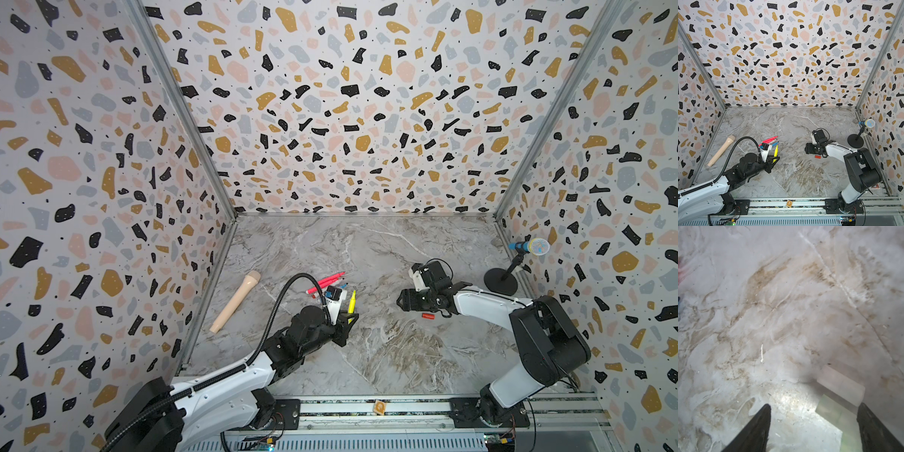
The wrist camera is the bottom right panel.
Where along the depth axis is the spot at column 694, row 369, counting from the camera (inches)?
Around 8.0 in

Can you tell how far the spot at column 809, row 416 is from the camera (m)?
Around 0.118 m

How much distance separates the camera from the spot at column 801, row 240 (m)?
Around 0.119 m

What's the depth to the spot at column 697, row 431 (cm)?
Around 20.2 cm

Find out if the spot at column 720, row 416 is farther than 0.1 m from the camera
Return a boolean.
True

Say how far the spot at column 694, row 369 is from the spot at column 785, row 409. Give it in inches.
Around 5.7 in

